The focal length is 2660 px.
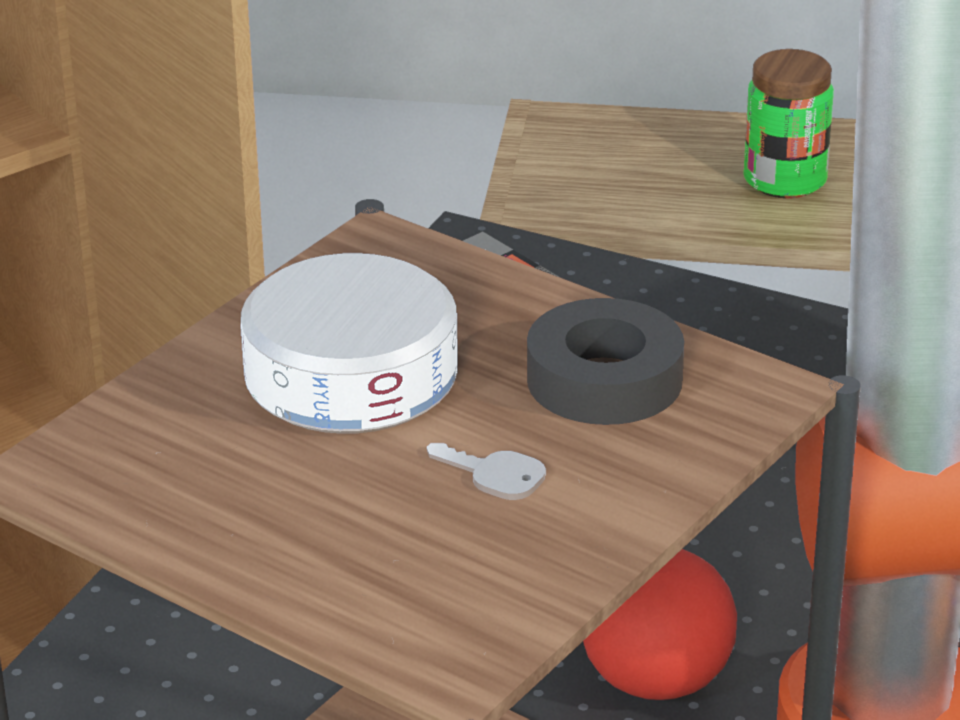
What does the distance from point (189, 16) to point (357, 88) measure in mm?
1652

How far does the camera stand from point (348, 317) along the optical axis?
1.04 meters

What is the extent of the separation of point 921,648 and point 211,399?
359 mm

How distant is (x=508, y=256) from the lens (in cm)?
131.0

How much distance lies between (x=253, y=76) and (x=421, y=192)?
0.37m

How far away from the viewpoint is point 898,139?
108.7cm

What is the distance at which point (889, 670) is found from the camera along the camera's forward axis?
1210mm

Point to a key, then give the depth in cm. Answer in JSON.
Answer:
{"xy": [496, 471], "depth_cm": 100.8}

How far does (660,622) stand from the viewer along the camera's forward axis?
125.7 centimetres

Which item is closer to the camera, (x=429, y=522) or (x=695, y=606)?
(x=429, y=522)

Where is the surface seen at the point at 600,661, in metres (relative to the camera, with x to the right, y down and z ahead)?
(0.058, 0.145, 1.277)

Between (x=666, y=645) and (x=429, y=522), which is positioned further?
(x=666, y=645)

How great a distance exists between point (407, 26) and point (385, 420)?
2.65 meters

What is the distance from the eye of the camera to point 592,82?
3646mm

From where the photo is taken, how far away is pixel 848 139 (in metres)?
2.16

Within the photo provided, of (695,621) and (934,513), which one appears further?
(695,621)

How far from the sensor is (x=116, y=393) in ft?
3.47

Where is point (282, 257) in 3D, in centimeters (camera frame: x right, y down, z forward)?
(-25.0, -13.0, 335.8)
